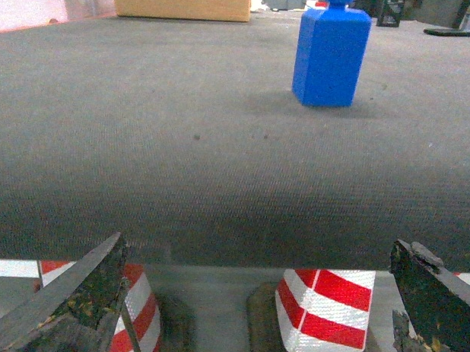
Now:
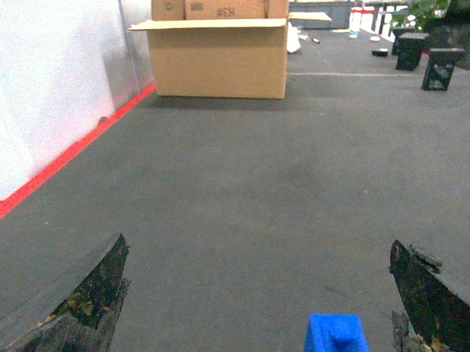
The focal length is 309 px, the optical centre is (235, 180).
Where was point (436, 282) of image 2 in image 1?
on the gripper
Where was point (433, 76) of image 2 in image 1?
[386, 12]
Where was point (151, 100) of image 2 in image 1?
[109, 17]
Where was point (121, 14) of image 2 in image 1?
out of view
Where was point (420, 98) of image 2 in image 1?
[375, 29]
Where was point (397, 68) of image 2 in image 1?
hidden
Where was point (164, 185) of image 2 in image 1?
[128, 42]
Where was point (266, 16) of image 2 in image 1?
out of view
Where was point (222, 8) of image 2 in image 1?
out of view
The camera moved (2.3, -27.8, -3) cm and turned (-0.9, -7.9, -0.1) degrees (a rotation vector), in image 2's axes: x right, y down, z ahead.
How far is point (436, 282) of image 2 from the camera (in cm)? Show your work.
Same point in image 1: it moves with the camera, so can't triangulate
Depth by eye ~ 8.1 cm
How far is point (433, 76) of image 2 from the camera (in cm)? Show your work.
Same point in image 1: (386, 12)
Lens distortion: small
Corrected for the turn = (386, 12) rotated by (0.9, 7.9, 0.1) degrees = (445, -8)
Disparity in y = -8 - 76 = -84 px
Pixels from centre = -8 - 180 = -188 px
Depth = (focal length * move down - pixels from centre * move ahead) / disparity = (309 * (-27.8) - (-188) * (-3)) / (-84) = (-8590.2 - 564) / (-84) = -9154.2 / (-84) = 109.0 cm
